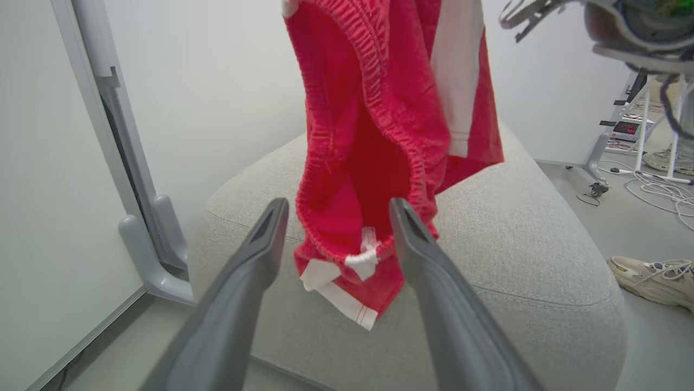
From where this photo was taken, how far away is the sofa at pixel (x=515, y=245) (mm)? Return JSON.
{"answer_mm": 282}
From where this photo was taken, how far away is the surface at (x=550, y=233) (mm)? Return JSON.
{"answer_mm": 298}
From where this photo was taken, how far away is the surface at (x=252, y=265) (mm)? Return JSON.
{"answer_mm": 76}
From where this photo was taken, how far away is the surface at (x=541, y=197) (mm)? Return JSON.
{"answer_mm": 363}
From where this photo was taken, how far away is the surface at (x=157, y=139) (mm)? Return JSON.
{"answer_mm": 546}
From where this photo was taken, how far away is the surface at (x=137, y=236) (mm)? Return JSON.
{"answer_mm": 522}
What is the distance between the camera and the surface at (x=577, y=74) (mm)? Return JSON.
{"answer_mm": 1069}
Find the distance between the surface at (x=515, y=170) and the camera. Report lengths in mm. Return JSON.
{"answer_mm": 427}
